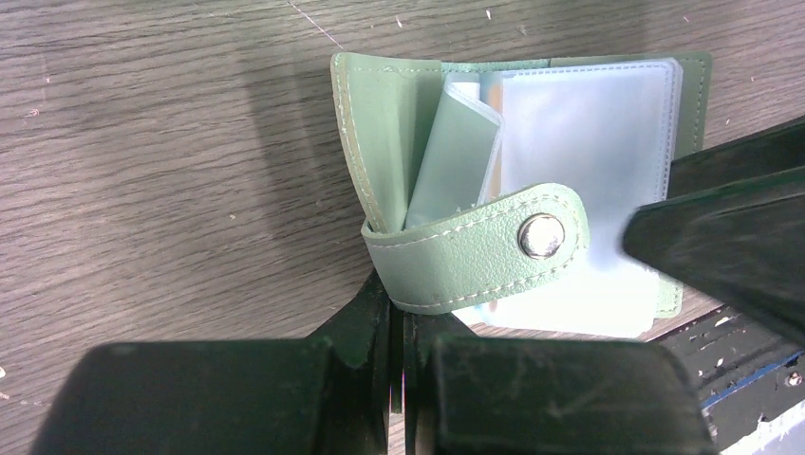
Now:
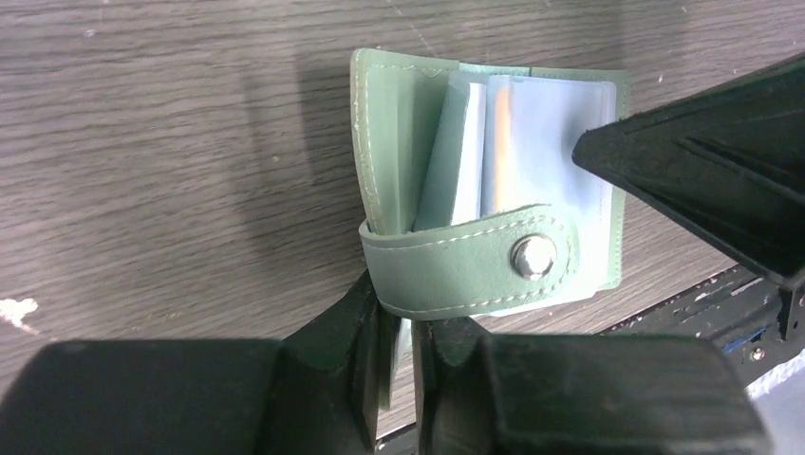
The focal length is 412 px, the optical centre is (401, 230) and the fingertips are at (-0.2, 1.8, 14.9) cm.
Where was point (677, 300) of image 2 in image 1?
[693, 326]
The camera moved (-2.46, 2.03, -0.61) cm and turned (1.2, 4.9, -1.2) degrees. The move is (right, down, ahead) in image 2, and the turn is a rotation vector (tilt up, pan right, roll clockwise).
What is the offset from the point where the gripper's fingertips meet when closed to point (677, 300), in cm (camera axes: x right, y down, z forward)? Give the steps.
Match in image 1: (693, 326)
Lens distortion: small
With the camera's turn undone = (693, 326) rotated by (-1.2, -4.9, 1.2) degrees = (642, 335)
Disparity in x = 642 − 677 = -35 px
Pixels from centre = 642 − 401 = 241 px
Depth = (focal length × move right − pixels from centre × move ahead) ÷ disparity = (412 × (-2.46) − 241 × (-0.61)) ÷ (-35) = (-1013.52 − (-147.01)) ÷ (-35) = -866.51 ÷ (-35) = 24.8 cm
Right of the camera ≈ 16.9 cm
Down from the camera ≈ 4.2 cm
Offset = (right, down, depth) − fingertips = (16.9, 4.2, 24.8) − (-0.2, 1.8, 14.9) = (17.1, 2.4, 9.9) cm
Between the fingers? no
